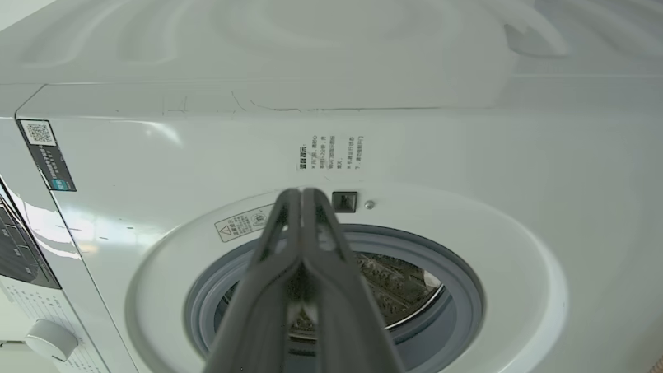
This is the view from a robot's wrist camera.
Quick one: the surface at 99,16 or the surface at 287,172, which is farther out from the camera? surface at 99,16
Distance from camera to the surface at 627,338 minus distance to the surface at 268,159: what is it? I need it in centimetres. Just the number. 19.6
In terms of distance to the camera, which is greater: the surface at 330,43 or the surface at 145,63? surface at 330,43
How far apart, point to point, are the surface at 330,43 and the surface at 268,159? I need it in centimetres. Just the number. 16.1
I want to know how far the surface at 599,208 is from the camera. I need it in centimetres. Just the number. 36.7
